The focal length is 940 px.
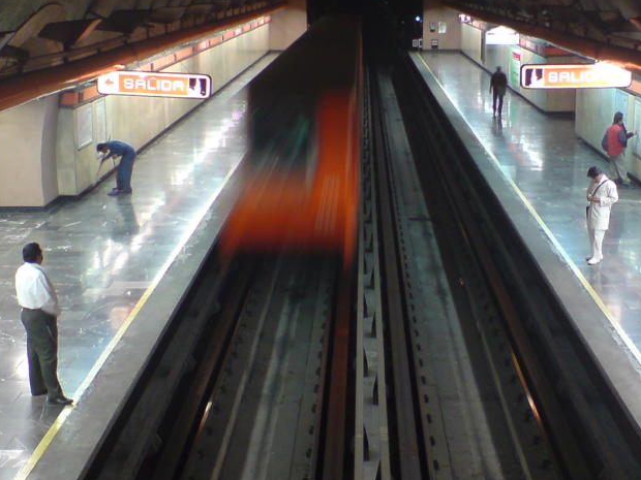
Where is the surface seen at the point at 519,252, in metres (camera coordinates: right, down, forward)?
(2.43, 0.15, 11.37)

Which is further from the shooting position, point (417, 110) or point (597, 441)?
point (417, 110)

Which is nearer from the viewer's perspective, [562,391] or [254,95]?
[562,391]

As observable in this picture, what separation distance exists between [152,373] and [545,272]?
179 inches

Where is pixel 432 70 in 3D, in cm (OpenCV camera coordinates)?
(392, -593, 3241)

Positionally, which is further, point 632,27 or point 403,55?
point 403,55

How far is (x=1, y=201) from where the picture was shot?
43.9ft

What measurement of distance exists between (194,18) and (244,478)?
12265 mm

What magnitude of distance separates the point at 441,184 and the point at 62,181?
6198 millimetres

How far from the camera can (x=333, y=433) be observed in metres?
6.66

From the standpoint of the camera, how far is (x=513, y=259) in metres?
11.2

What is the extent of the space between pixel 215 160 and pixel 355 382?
1039 cm

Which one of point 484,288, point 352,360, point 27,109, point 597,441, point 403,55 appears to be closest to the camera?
point 597,441

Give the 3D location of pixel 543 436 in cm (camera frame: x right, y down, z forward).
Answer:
(165, 145, 692)

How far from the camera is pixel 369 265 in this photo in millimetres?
9338

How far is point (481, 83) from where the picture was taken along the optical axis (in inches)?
1113

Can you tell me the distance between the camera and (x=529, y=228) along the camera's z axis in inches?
474

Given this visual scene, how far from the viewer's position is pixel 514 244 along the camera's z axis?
1172 cm

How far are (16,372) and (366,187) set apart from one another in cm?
636

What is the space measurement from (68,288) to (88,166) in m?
4.77

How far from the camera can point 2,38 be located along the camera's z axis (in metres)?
7.55

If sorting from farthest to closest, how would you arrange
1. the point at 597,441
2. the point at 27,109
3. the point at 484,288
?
the point at 27,109
the point at 484,288
the point at 597,441

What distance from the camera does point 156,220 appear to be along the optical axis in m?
12.8
